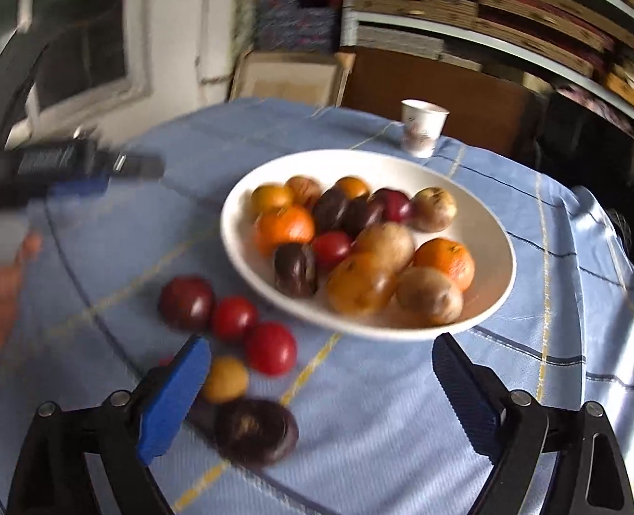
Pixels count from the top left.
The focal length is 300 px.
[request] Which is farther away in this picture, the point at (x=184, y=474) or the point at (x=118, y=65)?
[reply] The point at (x=118, y=65)
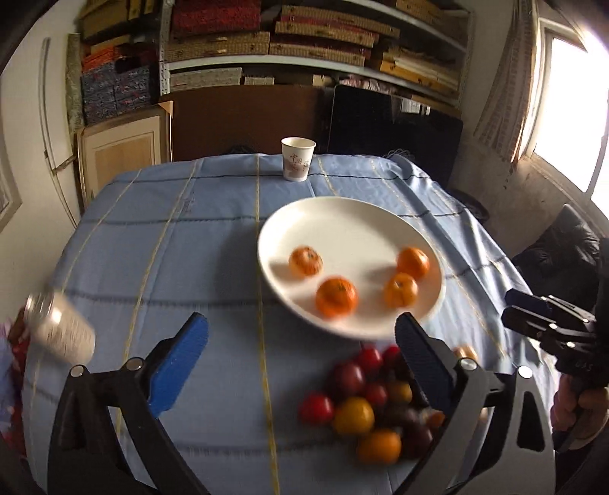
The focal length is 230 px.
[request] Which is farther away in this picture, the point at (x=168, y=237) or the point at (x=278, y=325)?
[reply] The point at (x=168, y=237)
